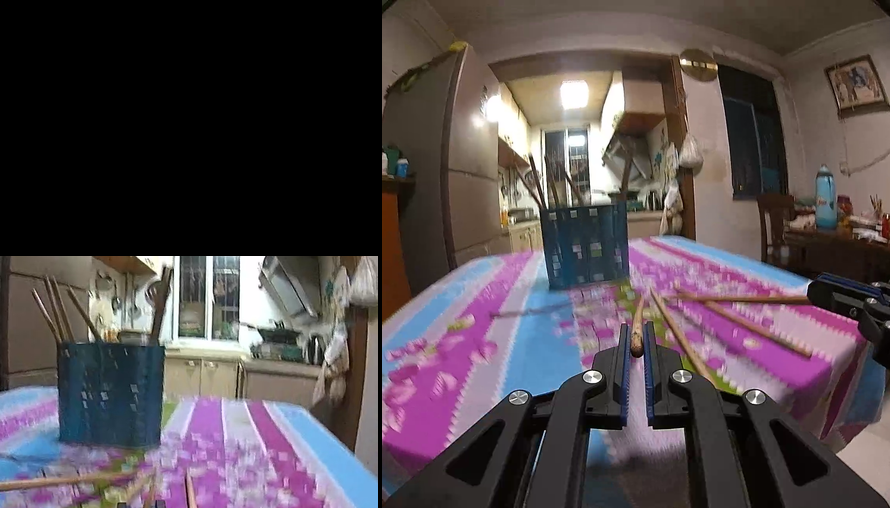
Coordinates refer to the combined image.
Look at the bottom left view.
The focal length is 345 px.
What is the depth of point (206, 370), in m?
3.24
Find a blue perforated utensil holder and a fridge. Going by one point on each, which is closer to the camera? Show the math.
Blue perforated utensil holder: pixel (109, 397), depth ≈ 43.7 cm
Fridge: pixel (34, 257), depth ≈ 108.9 cm
Depths: 43.7 < 108.9
Answer: blue perforated utensil holder
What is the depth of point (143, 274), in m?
3.51
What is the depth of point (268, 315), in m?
3.28
